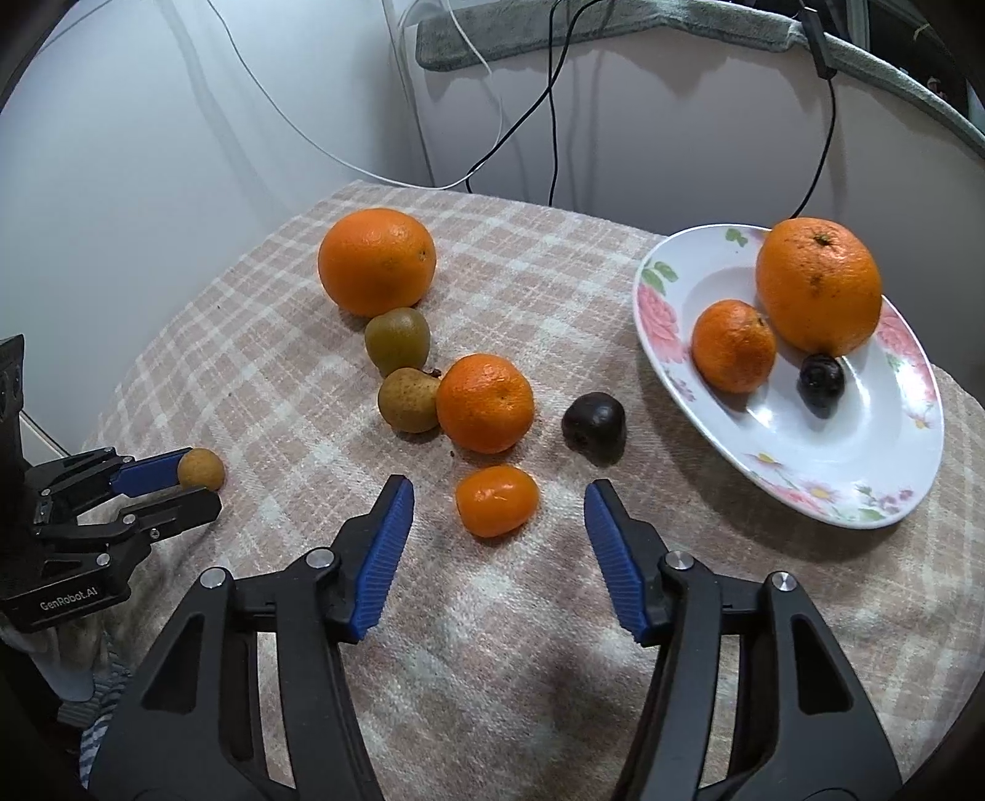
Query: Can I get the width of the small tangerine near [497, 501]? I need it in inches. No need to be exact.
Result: I'd estimate 1 inch.
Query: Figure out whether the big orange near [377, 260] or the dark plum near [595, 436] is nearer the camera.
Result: The dark plum is in front.
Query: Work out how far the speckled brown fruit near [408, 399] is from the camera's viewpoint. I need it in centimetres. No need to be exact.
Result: The speckled brown fruit near [408, 399] sits about 15 centimetres away.
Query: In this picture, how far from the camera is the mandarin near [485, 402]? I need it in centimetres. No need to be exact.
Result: I'd say 13 centimetres.
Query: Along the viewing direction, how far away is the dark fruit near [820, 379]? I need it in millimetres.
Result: Approximately 118 millimetres.
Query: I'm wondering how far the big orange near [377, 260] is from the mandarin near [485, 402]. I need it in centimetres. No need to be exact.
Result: About 10 centimetres.
